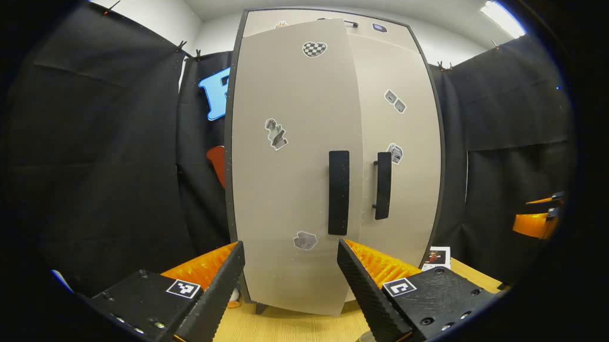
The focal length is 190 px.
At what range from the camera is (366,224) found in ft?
1.02

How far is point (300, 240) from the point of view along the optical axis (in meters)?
0.32

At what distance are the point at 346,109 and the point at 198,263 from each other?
277 millimetres

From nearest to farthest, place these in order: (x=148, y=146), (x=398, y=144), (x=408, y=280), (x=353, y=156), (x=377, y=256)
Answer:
(x=408, y=280) → (x=377, y=256) → (x=353, y=156) → (x=398, y=144) → (x=148, y=146)

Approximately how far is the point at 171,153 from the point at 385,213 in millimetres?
937

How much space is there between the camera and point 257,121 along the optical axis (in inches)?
12.83

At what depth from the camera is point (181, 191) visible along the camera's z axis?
0.85 m

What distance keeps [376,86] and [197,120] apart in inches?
35.27

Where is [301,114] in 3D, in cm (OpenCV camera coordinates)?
(-0.3, -10.3, 29.3)

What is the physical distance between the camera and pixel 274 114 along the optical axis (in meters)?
0.31

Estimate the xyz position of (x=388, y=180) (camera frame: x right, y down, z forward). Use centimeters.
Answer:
(13.0, 1.8, 27.3)

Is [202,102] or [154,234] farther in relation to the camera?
[202,102]

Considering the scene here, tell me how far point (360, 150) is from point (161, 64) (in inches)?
38.31

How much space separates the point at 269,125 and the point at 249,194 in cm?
15.2

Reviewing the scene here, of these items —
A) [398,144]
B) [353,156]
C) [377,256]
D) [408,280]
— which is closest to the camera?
[408,280]

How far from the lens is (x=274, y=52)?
29.7 cm

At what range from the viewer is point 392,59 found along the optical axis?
0.30 m

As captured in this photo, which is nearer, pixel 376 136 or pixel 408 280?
pixel 408 280

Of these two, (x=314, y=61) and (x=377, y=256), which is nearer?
(x=377, y=256)

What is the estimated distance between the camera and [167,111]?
2.288 ft

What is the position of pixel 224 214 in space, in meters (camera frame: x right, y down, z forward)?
(-0.441, 0.283, 0.962)

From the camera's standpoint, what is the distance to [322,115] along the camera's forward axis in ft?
0.92

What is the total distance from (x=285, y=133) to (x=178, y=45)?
1029 millimetres
